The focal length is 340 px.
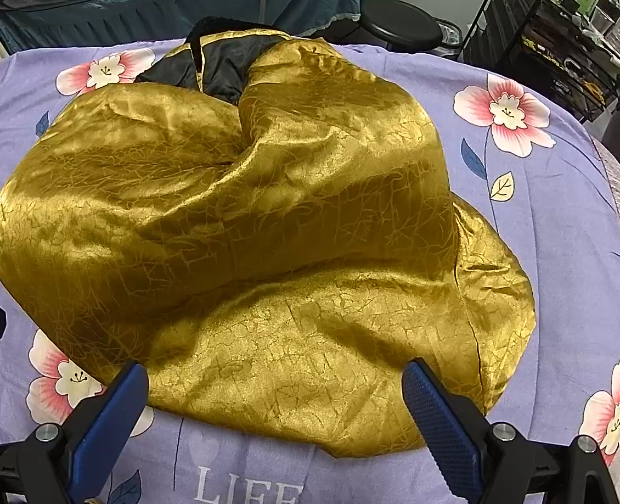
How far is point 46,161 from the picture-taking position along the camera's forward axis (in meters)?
0.252

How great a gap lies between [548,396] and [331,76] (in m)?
0.431

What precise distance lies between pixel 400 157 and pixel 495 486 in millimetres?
193

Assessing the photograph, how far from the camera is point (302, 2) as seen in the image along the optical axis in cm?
77.4

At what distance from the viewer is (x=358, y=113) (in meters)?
0.220

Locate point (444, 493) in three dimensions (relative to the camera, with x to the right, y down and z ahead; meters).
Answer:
(0.141, 0.233, 0.252)

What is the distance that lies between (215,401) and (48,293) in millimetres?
151

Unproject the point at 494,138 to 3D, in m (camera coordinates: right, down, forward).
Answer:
(0.260, -0.159, 0.401)

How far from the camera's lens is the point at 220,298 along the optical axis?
0.778 ft

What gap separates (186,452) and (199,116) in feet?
1.152

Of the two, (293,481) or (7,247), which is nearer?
(7,247)

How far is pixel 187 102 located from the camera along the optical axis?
343mm

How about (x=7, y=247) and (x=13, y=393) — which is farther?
(x=13, y=393)

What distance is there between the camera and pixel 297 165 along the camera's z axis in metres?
0.180

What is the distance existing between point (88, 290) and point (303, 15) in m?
0.991

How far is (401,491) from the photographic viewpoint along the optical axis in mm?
256

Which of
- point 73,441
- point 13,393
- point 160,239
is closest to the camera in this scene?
point 73,441

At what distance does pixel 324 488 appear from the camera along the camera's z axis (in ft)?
0.842

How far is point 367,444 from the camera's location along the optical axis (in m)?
0.214

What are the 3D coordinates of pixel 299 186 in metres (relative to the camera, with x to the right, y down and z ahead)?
(-0.005, -0.035, 0.182)

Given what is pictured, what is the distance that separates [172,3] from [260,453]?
1.093m

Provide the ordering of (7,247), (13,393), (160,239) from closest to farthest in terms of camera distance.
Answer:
(160,239) < (7,247) < (13,393)

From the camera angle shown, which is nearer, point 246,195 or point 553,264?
point 246,195
